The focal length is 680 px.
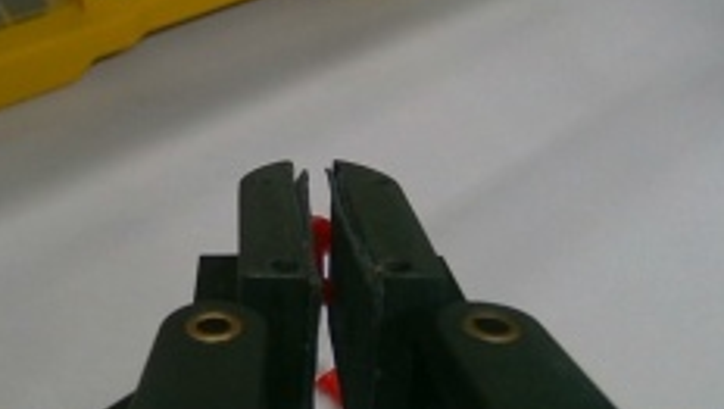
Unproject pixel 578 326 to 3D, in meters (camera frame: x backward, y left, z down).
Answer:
(-0.238, -0.069, 0.040)

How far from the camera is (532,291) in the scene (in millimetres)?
242

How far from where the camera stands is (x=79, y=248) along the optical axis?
0.208 m

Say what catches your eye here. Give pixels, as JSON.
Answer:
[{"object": "small red pushpin", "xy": [322, 232]}]

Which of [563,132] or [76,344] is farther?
[563,132]

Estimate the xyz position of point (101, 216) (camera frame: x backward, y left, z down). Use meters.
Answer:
(-0.217, 0.087, 0.004)

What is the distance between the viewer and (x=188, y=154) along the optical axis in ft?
0.794

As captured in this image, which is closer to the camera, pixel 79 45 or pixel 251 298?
pixel 251 298

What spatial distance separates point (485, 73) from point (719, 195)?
10.2 centimetres

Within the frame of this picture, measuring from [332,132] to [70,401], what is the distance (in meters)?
0.138

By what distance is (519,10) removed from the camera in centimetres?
34.5

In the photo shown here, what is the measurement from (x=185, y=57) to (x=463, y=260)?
137mm

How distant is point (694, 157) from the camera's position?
30.4 centimetres

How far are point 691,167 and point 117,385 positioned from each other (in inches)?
9.48

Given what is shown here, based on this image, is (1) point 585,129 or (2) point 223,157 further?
(1) point 585,129

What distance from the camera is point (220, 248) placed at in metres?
0.222

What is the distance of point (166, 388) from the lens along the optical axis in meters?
0.060

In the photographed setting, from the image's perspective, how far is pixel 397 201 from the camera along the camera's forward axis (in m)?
0.097
